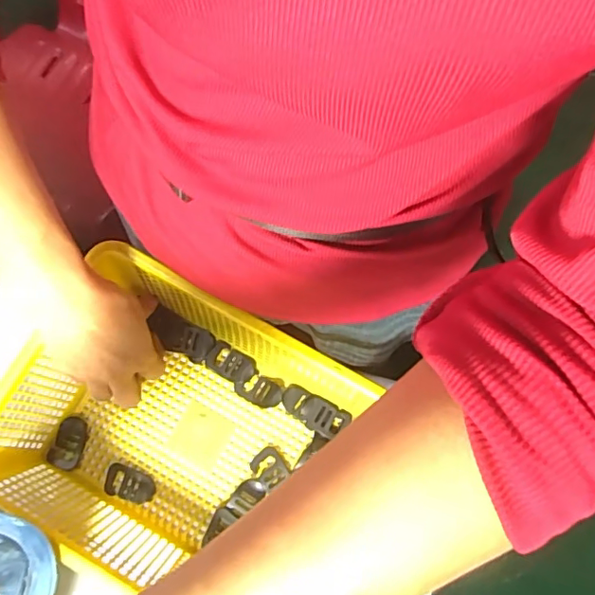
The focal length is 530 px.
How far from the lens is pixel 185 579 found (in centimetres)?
16.8

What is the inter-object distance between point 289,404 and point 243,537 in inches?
11.55

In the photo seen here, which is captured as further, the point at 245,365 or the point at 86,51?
the point at 86,51

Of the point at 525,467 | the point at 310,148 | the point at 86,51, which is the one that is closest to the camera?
the point at 525,467

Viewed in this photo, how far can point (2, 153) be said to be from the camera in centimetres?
29.4

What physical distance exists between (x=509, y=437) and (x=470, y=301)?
0.061 m

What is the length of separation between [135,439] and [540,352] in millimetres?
384

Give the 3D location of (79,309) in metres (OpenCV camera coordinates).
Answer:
(-0.139, 0.008, 0.339)

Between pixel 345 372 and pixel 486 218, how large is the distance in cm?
14.2

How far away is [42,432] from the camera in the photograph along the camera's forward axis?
43.8cm

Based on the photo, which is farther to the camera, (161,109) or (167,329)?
(167,329)

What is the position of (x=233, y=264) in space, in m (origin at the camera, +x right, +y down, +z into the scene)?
(-0.040, -0.020, 0.330)

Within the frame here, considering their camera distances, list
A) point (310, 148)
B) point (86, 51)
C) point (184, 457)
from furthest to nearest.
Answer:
point (86, 51)
point (184, 457)
point (310, 148)

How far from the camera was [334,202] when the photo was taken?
265 mm

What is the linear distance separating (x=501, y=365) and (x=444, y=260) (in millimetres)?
191

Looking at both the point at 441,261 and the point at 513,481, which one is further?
the point at 441,261

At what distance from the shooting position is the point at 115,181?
0.352 m

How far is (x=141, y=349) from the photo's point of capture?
0.392 m

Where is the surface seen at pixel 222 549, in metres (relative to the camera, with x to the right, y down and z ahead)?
(-0.024, 0.080, 0.169)

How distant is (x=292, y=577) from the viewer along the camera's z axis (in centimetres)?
15.6

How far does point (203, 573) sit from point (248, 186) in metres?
0.178

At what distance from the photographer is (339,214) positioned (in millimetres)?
272

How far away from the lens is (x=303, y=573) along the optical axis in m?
0.155
